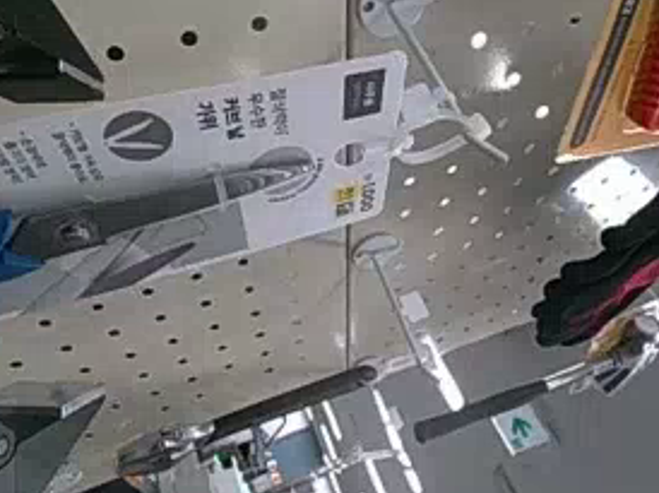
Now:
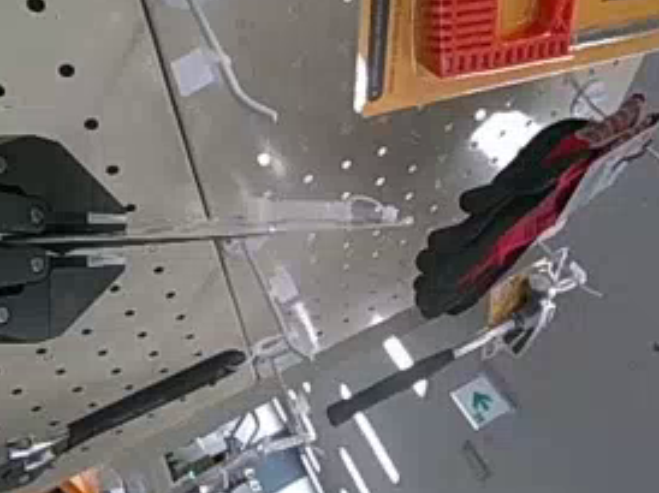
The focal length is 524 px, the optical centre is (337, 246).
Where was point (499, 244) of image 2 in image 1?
[626, 282]
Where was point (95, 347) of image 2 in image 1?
[217, 342]
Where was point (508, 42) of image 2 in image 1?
out of view
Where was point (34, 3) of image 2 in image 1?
[257, 24]
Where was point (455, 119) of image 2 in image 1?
hidden
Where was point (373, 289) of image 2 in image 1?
[473, 311]
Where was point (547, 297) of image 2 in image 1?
[652, 340]
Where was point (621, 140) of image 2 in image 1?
out of view
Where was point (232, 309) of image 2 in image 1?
[343, 318]
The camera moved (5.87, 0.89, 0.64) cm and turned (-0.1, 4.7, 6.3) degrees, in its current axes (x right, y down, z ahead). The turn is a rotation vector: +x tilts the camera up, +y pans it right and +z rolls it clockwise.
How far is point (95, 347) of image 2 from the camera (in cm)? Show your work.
Same point in image 1: (217, 342)
Lens distortion: small
Without the rotation = (217, 342) rotated by (0.1, -4.7, -6.3) degrees = (183, 358)
Shift in x = 183 − 95 = 88 px
Pixels from centre = 183 − 337 = -154 px
Depth = (focal length × move right − pixels from centre × move ahead) / shift = (524 × 5.87 − (-154) × 0.64) / 88 = (3075.88 − (-98.56)) / 88 = 3174.44 / 88 = 36.1 cm
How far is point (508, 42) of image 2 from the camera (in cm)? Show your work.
Same point in image 1: out of view, so can't triangulate
Depth by eye ≈ 21.5 cm
